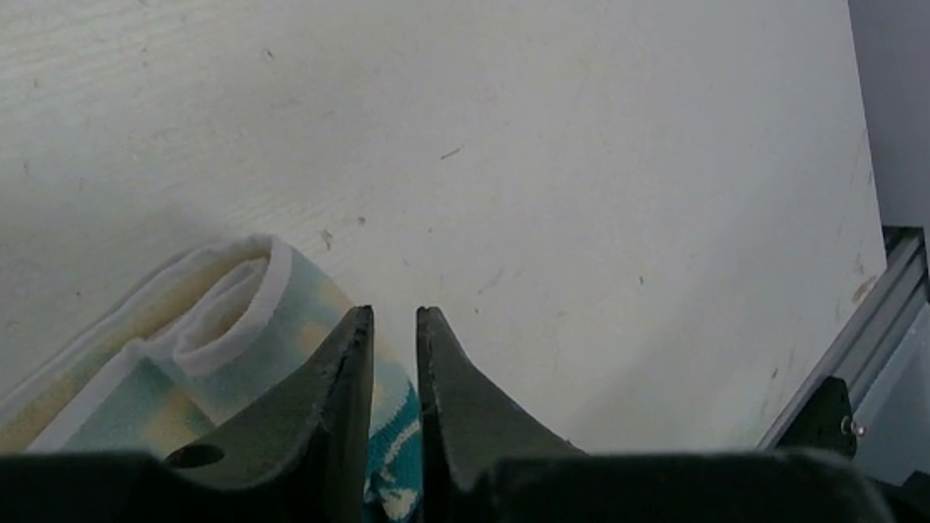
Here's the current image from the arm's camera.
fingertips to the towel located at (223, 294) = 7.4cm
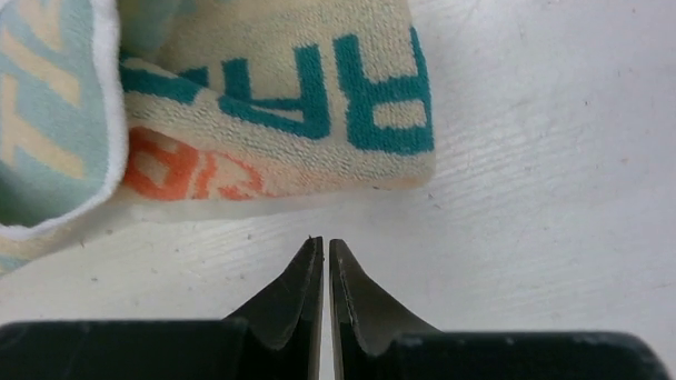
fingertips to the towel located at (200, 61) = 7.9cm
